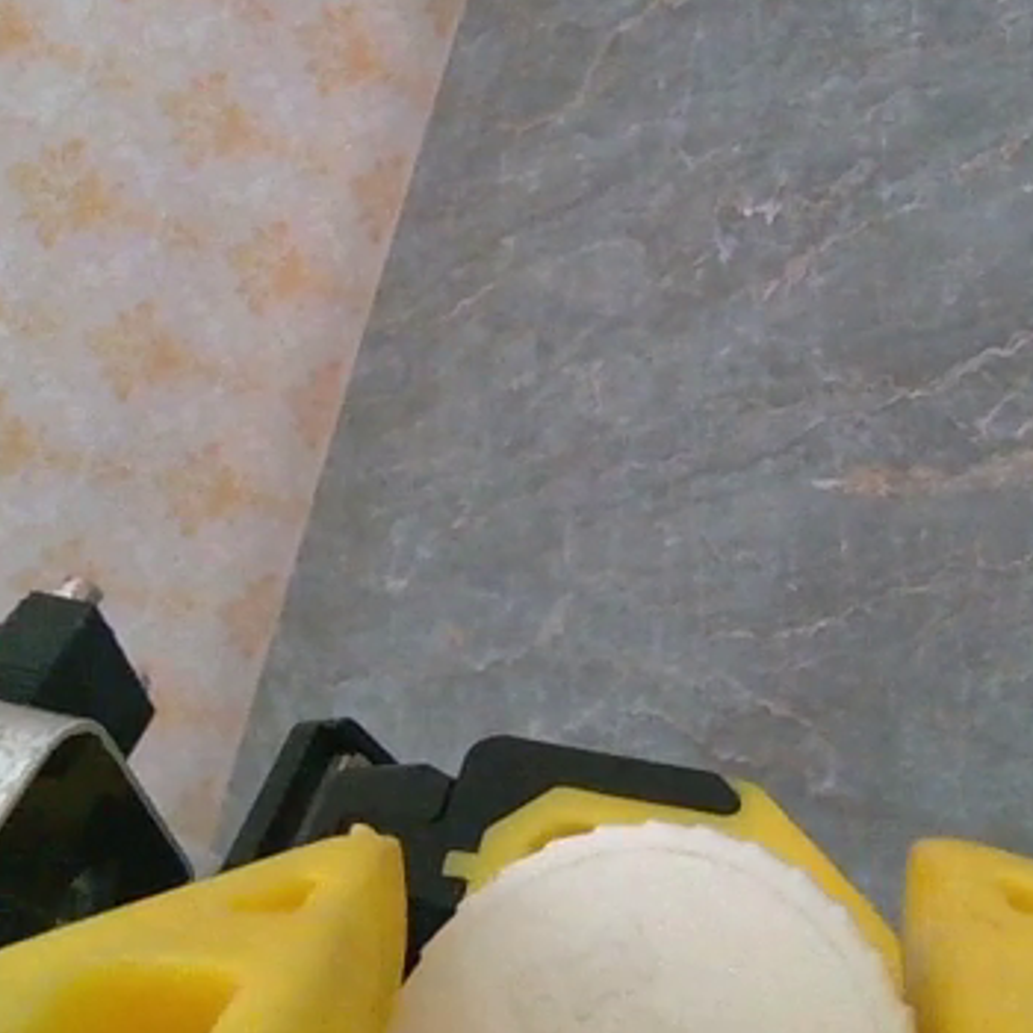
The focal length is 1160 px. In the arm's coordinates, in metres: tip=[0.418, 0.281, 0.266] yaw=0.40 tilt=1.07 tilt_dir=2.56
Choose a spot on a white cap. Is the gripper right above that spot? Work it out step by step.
White cap: pixel (656, 1002)
Going straight down, the gripper lands at: (663, 893)
Gap right in the picture ≈ 0.009 m
Gap up in the picture ≈ -0.007 m
Picture right, in the arm's axes = (cos(yaw), sin(yaw)) = (cos(0.40), sin(0.40)) = (0.921, 0.389)
Picture up, in the arm's axes = (-sin(yaw), cos(yaw)) = (-0.389, 0.921)
Move = gap right * picture right + gap up * picture up = 0.009 * (0.921, 0.389) + (-0.007) * (-0.389, 0.921) = (0.011, -0.003) m
Target = tip + move = (0.418, 0.281) + (0.011, -0.003) = (0.429, 0.278) m
Length of the move = sqrt(0.011^2 + (-0.003)^2) = 0.011 m
Lined up (within 0.02 m)? 0.011 < 0.02, so yes
